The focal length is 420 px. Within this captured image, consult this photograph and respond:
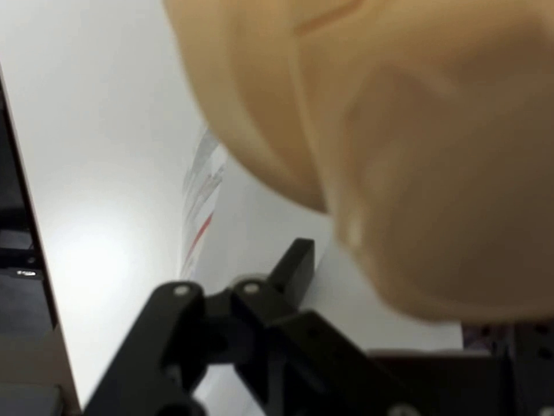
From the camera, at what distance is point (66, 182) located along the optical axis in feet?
1.157

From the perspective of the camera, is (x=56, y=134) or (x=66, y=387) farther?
(x=66, y=387)

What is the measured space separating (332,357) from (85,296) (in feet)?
1.376

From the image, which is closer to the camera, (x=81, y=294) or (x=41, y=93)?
(x=41, y=93)

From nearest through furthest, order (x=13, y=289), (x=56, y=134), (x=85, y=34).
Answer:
(x=85, y=34)
(x=56, y=134)
(x=13, y=289)

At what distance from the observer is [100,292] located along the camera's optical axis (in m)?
0.442

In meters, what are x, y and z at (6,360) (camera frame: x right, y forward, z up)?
(-1.453, 2.344, -0.822)

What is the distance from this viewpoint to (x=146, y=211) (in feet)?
1.230

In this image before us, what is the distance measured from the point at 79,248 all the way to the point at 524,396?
39.9 cm

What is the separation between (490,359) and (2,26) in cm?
32.1

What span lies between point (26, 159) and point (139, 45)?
5.38 inches

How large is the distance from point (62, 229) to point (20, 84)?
136mm

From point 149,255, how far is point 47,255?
92 millimetres

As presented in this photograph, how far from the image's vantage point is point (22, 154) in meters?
0.335

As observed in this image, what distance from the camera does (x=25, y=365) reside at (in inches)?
93.93

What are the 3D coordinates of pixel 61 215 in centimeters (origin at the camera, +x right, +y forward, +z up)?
(-18.6, 37.5, -0.7)

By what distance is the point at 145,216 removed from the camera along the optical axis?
0.378 m

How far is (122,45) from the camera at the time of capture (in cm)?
28.3

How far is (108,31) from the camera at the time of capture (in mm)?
277

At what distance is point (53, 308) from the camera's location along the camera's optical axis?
0.571 m

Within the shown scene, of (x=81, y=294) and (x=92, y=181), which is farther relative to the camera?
(x=81, y=294)

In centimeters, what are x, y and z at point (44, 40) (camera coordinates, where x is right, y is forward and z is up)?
(-14.9, 27.9, 10.8)

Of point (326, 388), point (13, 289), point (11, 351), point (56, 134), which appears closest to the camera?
point (326, 388)
